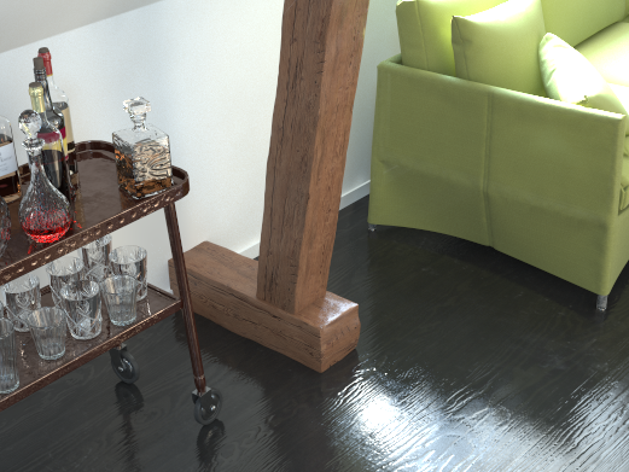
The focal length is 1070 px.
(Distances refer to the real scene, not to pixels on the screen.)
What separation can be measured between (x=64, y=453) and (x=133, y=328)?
46cm

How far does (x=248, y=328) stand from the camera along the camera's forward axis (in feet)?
10.4

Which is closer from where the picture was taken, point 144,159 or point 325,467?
point 144,159

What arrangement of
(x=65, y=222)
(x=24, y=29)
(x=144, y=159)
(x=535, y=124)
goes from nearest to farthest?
(x=65, y=222) < (x=144, y=159) < (x=24, y=29) < (x=535, y=124)

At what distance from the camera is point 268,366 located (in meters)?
3.08

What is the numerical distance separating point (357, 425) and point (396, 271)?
835mm

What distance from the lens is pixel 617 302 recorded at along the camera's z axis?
133 inches

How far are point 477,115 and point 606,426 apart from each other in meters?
1.05

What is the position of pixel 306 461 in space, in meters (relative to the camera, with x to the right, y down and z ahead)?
(-0.02, 0.58, 2.71)

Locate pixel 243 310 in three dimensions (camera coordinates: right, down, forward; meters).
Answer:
(-0.21, 0.22, 3.17)

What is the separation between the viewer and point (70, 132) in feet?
8.31

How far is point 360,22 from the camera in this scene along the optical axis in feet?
8.74

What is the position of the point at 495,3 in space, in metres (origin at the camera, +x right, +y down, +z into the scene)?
(0.59, -0.76, 3.64)

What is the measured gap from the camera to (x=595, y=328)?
3235 mm

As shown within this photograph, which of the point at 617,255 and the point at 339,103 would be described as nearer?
the point at 339,103

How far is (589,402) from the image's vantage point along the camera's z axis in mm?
2916

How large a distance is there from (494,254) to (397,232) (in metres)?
0.35

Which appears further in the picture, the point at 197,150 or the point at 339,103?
the point at 197,150

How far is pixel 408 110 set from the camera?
3.53 meters

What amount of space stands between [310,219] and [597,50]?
1687mm

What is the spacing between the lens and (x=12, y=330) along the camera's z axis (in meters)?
2.25

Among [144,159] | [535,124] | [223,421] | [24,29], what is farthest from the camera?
[535,124]

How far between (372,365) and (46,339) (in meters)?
1.05
